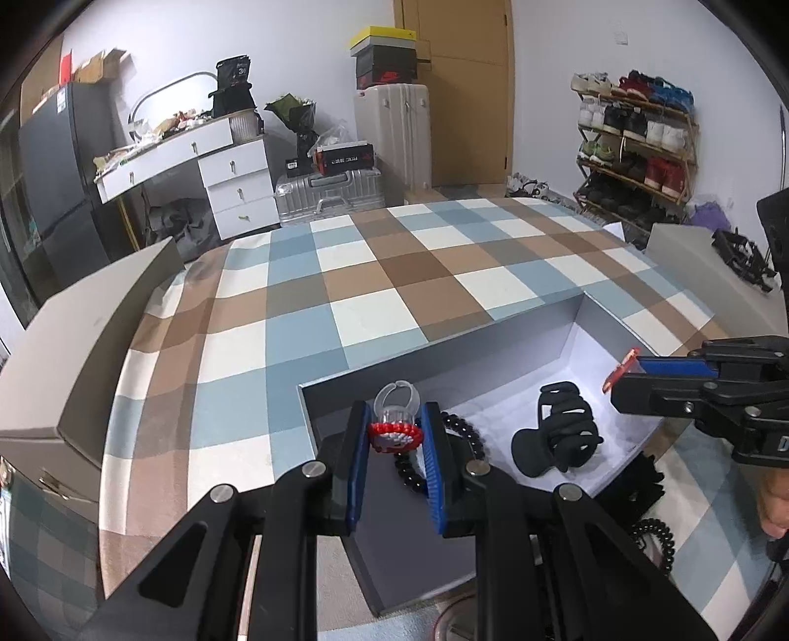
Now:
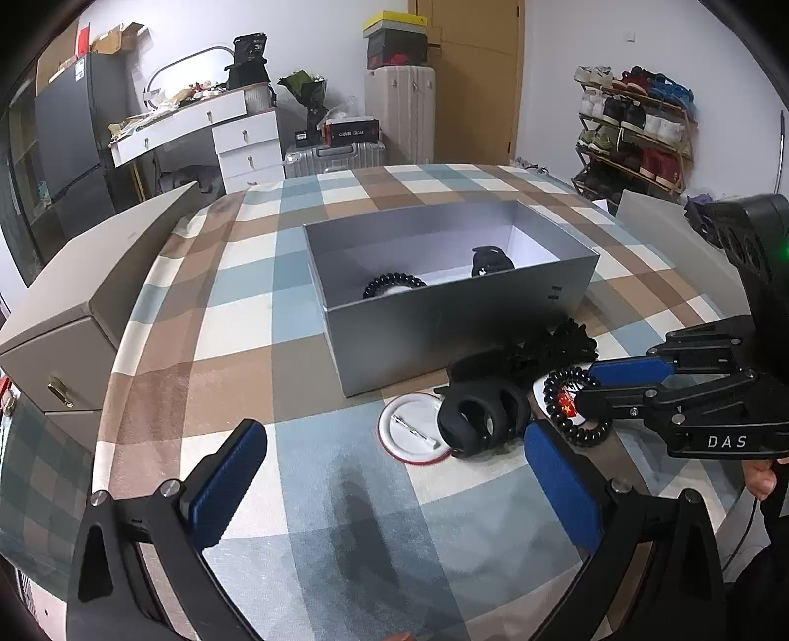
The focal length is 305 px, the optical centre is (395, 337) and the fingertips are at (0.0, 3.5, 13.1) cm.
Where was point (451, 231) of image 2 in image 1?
[504, 350]
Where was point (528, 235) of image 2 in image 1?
[590, 335]
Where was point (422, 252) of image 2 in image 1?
[462, 371]
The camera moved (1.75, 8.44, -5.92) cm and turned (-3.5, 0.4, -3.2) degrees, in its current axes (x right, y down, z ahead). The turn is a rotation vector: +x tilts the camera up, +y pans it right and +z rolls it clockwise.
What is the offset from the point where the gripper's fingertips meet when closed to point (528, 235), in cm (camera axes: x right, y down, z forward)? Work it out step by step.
Match in image 1: (590, 335)
Lens distortion: too large to triangulate
Depth ≈ 22.9 cm
Right of the camera ≈ 11.3 cm
Down from the camera ≈ -8.5 cm
Offset = (right, down, depth) - fingertips = (11.3, -8.5, 22.9) - (0.0, 3.5, 13.1) = (11.3, -12.0, 9.8) cm
Between the fingers? no
